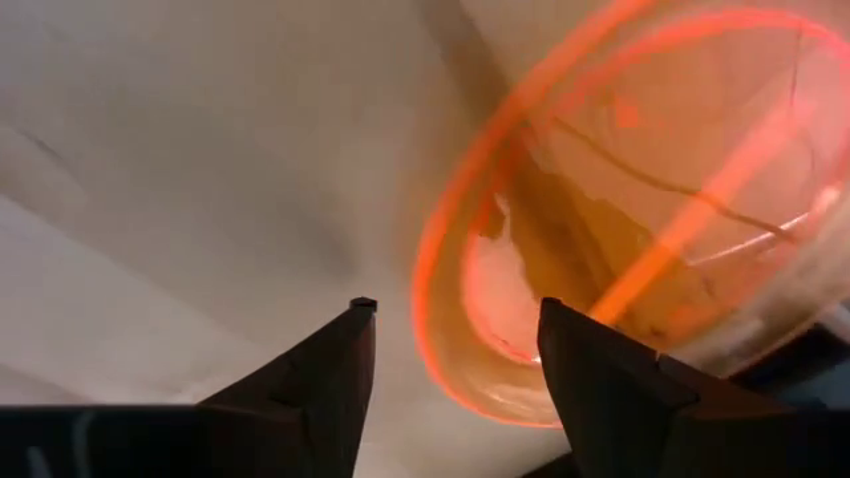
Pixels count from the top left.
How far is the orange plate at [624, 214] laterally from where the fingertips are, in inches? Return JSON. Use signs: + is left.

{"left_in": -2}

